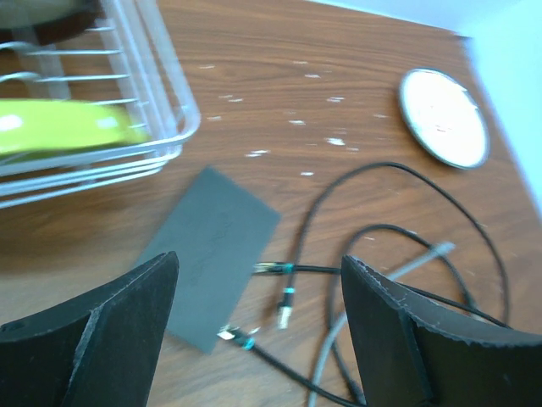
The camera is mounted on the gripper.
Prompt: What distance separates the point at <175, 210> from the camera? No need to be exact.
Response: The depth is 13 inches.

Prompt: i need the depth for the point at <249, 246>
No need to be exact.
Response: Depth: 13 inches.

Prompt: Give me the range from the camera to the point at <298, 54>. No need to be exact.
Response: Close to 20 inches.

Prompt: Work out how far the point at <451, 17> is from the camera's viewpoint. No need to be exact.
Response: Close to 28 inches.

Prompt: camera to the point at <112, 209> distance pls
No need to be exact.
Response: I'd say 12 inches.

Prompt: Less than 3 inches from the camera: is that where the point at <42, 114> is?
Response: No.

